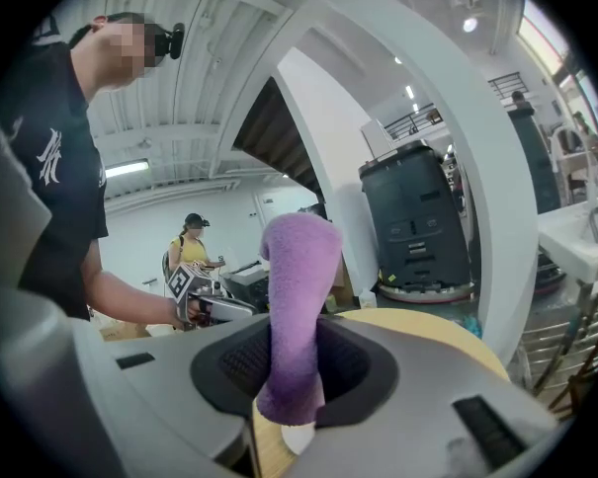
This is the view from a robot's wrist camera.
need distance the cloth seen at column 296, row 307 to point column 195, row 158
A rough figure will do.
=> 10 ft
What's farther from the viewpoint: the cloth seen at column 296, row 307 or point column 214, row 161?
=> point column 214, row 161
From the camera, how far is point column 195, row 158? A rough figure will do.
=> 7 ft
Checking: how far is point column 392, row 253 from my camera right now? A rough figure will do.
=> 3 ft
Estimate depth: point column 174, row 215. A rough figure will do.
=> 8 ft
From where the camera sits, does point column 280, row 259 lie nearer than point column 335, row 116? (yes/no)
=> yes
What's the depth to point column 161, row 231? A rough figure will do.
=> 7 ft
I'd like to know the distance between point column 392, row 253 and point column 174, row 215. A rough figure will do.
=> 12 ft
